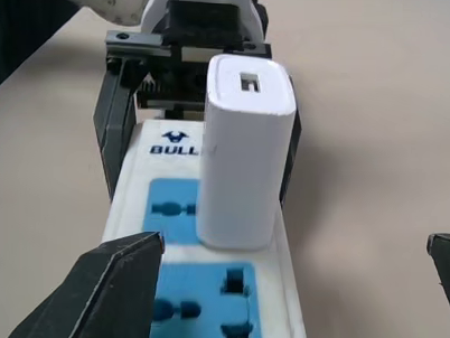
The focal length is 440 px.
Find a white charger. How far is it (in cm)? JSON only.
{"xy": [251, 105], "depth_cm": 11.0}
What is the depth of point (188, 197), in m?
0.146
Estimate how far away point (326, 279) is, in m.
0.164
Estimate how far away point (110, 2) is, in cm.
28.3
